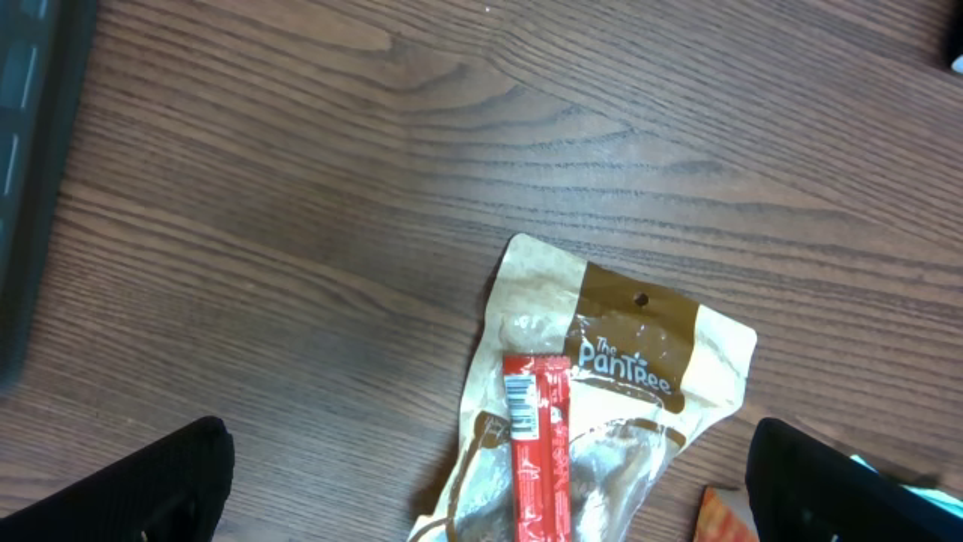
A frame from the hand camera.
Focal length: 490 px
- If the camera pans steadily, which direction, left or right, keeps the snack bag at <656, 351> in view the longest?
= right
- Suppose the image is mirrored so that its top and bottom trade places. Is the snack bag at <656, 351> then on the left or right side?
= right
